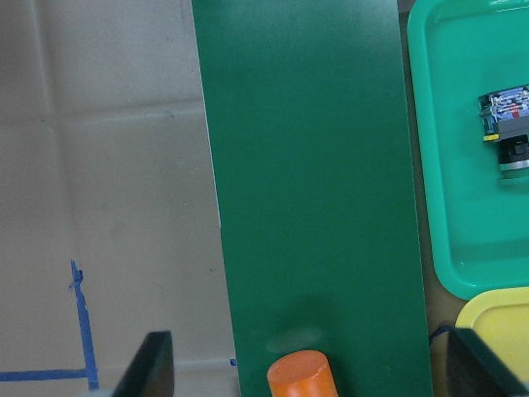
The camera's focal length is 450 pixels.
fingertips → the orange cylinder: 18.0 centimetres.
